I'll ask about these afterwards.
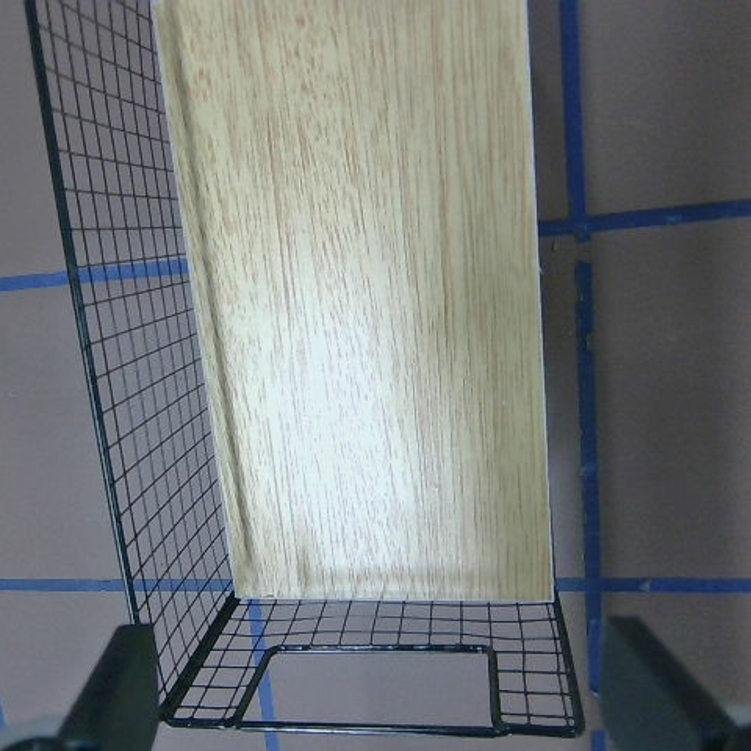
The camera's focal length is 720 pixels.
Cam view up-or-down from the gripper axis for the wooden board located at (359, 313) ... up
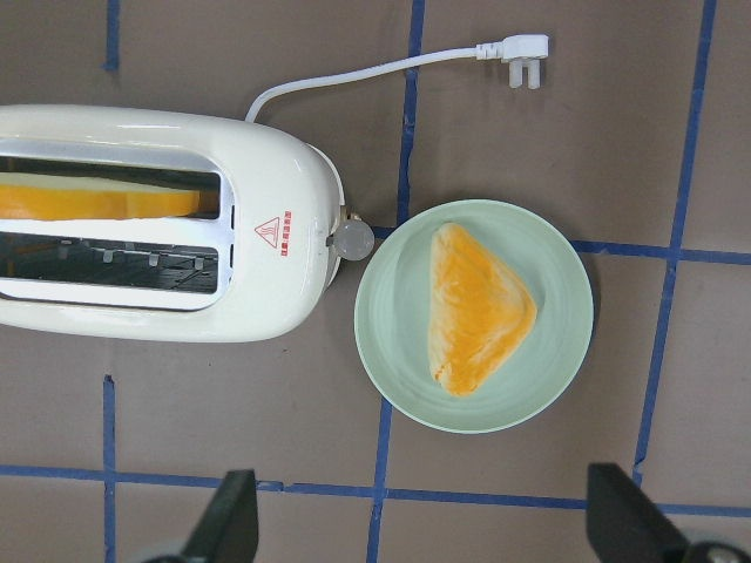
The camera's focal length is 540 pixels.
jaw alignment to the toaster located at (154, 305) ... left by 14 cm; up by 3 cm
